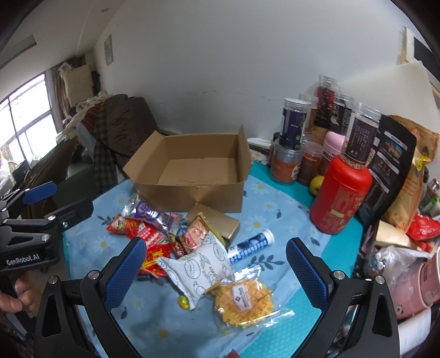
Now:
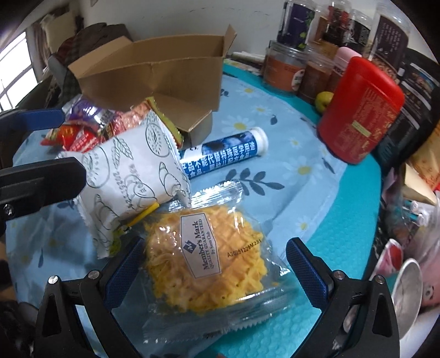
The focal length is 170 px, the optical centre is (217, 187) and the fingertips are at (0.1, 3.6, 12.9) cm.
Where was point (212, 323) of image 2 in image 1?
[249, 329]
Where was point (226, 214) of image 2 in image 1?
[252, 282]
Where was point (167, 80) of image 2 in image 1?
[208, 196]
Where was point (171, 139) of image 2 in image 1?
[224, 249]
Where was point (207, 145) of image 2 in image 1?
[240, 246]
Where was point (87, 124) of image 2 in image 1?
[150, 222]
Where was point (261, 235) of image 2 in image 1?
[270, 291]
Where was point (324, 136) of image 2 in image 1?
[313, 219]
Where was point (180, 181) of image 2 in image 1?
[231, 270]
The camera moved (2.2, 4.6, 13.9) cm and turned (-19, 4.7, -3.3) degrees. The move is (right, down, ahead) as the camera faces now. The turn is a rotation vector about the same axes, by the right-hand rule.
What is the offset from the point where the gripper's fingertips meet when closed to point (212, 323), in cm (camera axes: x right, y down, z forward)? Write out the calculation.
Same point in image 1: (249, 329)
Lens distortion: too large to triangulate
Depth by eye ≈ 8.3 cm
Right of the camera ≈ -0.3 cm
Down from the camera ≈ 8.6 cm
From the fingertips = (right, down, depth) - fingertips = (-0.3, 8.6, 8.3) - (0.1, 3.6, 12.9) = (-0.4, 5.0, -4.6) cm
Is that point where the fingertips would close? no
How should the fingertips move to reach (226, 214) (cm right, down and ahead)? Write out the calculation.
Same point in image 1: (252, 282)
Lens distortion: too large to triangulate
Depth by eye ≈ 11.9 cm
Right of the camera = (x - centre x) · depth / focal length = (226 - 217) · 11.9 / 170 = 0.6 cm
Down from the camera = (y - centre y) · depth / focal length = (214 - 187) · 11.9 / 170 = 1.9 cm
From the fingertips = (right, down, depth) - fingertips = (0.6, 1.9, 11.9) - (0.1, 3.6, 12.9) = (0.5, -1.7, -1.0) cm
Is that point where the fingertips would close? no
